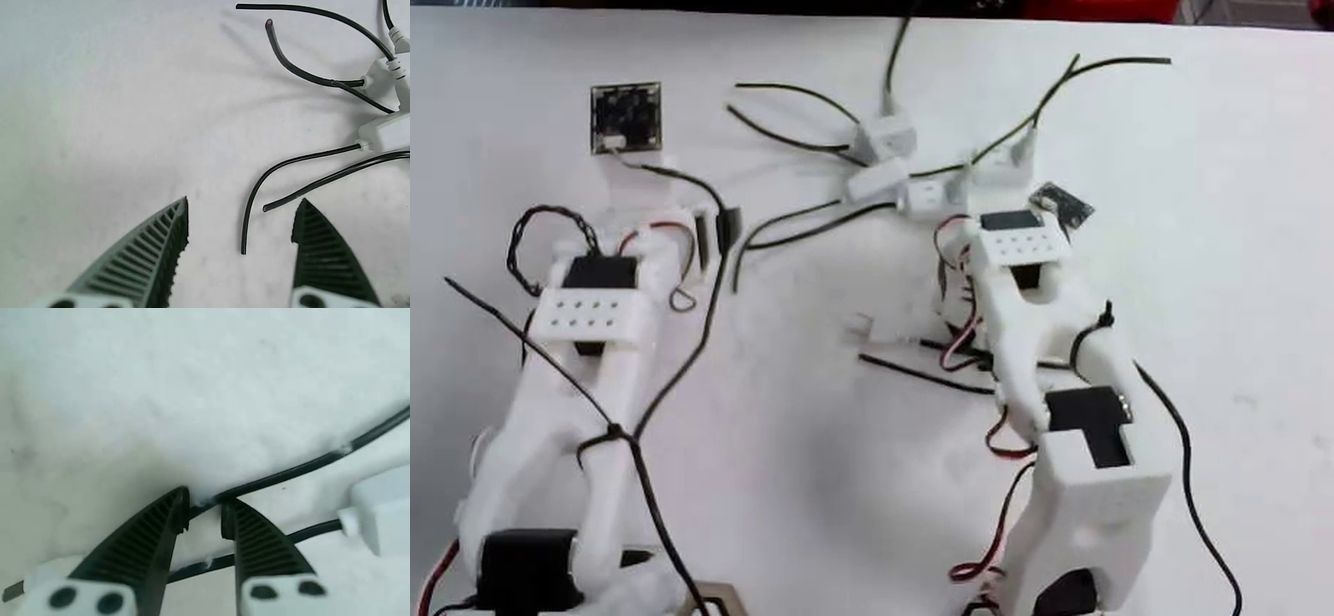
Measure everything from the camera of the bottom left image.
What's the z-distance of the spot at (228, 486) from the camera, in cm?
14.1 centimeters
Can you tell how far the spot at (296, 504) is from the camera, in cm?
14.2 centimeters
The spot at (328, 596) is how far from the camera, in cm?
7.6 centimeters
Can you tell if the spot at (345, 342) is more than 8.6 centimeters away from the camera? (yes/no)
Yes
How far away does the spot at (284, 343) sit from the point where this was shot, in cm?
11.0 centimeters
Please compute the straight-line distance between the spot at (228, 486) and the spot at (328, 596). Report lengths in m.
0.071 meters
